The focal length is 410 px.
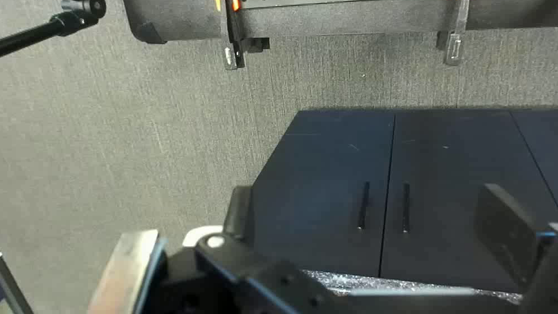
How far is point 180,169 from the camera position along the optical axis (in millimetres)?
1778

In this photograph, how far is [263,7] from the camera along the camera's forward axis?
0.517 metres

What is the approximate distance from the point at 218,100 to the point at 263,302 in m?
1.503

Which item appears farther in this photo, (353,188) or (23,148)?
(23,148)

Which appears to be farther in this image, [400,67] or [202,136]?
[202,136]

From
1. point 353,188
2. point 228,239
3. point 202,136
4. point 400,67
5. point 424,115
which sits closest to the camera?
point 228,239

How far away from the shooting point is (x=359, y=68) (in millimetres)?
1337

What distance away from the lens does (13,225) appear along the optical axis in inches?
91.68

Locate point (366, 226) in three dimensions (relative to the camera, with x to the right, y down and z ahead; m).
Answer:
(0.163, 0.130, 0.759)

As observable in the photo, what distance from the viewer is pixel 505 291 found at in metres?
0.578

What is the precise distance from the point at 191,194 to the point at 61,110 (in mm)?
662

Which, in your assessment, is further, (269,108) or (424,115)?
(269,108)

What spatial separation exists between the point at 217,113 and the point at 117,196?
2.432 ft

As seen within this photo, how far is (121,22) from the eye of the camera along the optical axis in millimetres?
1528

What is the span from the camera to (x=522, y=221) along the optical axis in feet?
0.424

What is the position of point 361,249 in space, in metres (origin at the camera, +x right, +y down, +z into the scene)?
(0.143, 0.160, 0.707)

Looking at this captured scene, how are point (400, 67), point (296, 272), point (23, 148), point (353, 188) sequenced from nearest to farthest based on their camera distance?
point (296, 272)
point (353, 188)
point (400, 67)
point (23, 148)

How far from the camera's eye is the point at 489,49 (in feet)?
3.911

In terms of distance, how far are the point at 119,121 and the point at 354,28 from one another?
1461 mm

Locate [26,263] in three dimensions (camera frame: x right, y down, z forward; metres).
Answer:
(-1.474, 0.622, 2.467)

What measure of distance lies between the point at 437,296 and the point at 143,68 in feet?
5.376

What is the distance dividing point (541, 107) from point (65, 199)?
2.093m

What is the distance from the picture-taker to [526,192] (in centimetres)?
78.1
